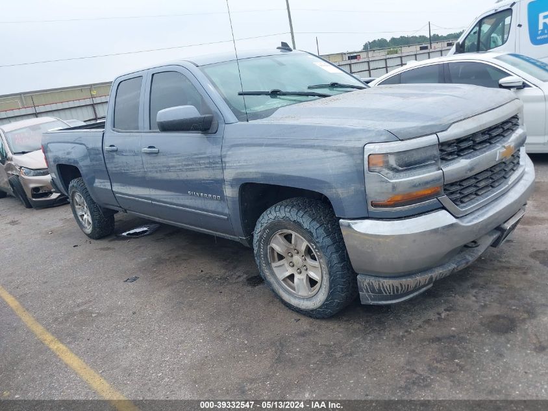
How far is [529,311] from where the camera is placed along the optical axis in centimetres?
302

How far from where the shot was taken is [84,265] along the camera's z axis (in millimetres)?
5334

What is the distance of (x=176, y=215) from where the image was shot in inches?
172

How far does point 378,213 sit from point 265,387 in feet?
3.87

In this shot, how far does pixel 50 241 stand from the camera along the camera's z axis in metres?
6.60

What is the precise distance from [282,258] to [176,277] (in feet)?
4.84

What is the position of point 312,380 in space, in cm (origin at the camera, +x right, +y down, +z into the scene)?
(22, 100, 271)

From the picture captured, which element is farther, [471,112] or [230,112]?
[230,112]

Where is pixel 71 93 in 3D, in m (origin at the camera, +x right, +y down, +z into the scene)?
(-10.92, -6.05, 25.63)

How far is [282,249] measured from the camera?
11.1 feet

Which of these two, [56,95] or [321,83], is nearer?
[321,83]

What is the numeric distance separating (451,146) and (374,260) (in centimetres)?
80

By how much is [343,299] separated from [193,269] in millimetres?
2022

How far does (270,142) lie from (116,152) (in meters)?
2.28

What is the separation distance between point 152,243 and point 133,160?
146 cm

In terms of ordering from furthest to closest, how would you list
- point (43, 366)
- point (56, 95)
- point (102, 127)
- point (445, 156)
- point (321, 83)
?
point (56, 95) > point (102, 127) > point (321, 83) > point (43, 366) > point (445, 156)

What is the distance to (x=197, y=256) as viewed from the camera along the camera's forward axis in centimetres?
502

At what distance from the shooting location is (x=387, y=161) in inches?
103

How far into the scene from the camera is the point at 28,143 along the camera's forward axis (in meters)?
9.41

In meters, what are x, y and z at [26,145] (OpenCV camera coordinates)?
(-4.86, -1.19, 9.36)

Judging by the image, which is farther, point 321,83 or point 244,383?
point 321,83

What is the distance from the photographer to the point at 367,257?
2773 mm

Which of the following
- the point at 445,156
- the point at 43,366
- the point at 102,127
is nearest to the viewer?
the point at 445,156
